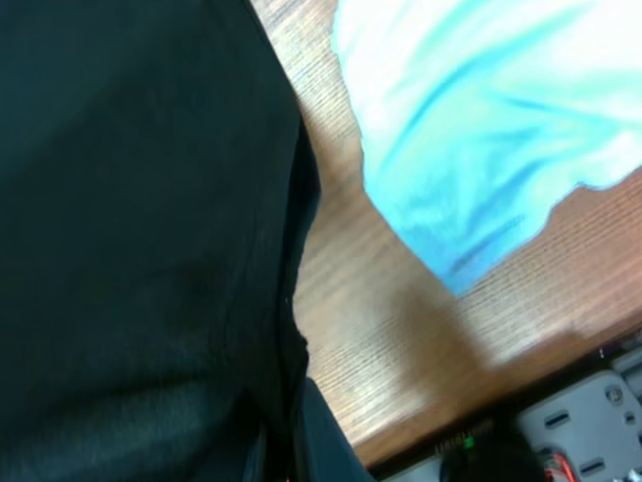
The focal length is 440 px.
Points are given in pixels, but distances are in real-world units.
### I'd like to know the distance between pixel x=172, y=244 and pixel x=99, y=238.
0.052 m

### Give the depth of pixel x=172, y=244 relative to the camera.
0.291 m

### Where along the depth axis is pixel x=442, y=226, counting from the camera?
0.290 m

### How far is pixel x=550, y=159 from where the picture was taken?
0.272 m

### Any idea how far pixel x=435, y=346 is from pixel x=550, y=159?
0.140 m

### Kindly provide the distance between pixel x=442, y=226 and pixel x=31, y=308.
0.290 m

### Estimate depth: pixel x=435, y=346.
0.316 m

